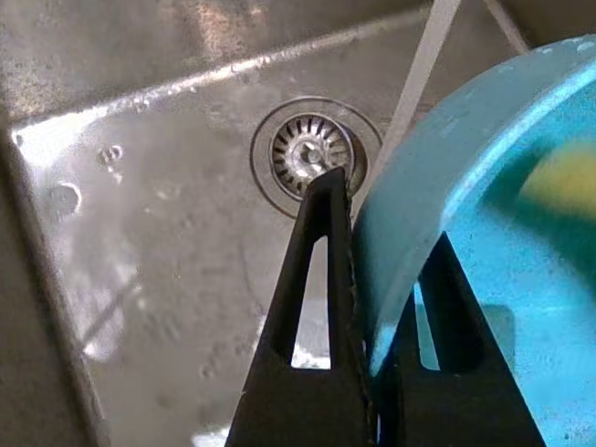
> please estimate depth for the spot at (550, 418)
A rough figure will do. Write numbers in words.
sixteen centimetres
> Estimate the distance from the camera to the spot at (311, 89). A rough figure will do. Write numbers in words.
fifty-two centimetres
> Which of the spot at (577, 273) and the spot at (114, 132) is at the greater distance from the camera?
the spot at (114, 132)
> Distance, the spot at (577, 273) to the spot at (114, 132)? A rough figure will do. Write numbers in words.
forty centimetres
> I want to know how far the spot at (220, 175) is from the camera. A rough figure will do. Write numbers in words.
forty-eight centimetres
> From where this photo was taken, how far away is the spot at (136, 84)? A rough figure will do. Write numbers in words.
forty-nine centimetres
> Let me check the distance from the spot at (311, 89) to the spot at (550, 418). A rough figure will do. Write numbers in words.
forty centimetres
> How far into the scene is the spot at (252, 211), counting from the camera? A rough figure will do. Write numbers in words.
forty-seven centimetres
